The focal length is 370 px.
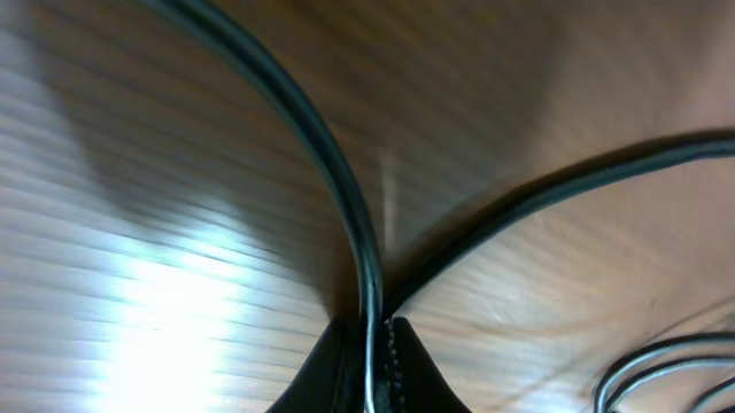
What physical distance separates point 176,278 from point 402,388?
0.160ft

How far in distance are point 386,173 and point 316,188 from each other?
14 mm

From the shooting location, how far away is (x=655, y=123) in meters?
0.080

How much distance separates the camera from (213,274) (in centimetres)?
7.6

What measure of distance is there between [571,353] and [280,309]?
0.127 meters

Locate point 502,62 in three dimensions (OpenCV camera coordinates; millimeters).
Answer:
(22, -24, 62)

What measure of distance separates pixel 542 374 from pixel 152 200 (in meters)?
0.162

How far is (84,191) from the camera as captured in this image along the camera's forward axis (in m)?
0.059

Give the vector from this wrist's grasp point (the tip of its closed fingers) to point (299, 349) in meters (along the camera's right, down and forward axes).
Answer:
(-0.018, 0.004, 0.004)

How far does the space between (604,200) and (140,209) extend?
102mm

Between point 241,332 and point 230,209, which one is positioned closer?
point 230,209

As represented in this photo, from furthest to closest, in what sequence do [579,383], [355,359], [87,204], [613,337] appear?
[579,383] → [613,337] → [355,359] → [87,204]

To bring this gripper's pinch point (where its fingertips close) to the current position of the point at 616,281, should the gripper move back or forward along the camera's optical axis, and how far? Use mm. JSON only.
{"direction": "forward", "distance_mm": 26}

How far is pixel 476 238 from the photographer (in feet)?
0.286

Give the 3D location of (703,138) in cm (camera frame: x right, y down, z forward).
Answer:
(7.8, -1.6, 8.7)

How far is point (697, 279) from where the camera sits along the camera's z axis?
13.5 cm

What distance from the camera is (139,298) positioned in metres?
0.076

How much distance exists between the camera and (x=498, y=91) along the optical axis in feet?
0.215

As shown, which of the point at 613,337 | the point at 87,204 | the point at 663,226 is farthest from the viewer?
the point at 613,337

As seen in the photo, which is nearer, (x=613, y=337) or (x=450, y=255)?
(x=450, y=255)

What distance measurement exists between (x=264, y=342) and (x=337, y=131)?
61mm

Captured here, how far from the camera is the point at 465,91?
0.064m

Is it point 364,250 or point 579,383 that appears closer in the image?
point 364,250

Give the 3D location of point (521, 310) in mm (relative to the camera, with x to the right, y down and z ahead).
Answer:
(48, 33, 118)

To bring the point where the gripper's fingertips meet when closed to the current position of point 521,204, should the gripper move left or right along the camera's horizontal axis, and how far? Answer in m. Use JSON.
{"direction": "right", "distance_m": 0.036}

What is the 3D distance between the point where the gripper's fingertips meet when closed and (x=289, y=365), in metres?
0.025

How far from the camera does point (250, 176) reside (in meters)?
0.060
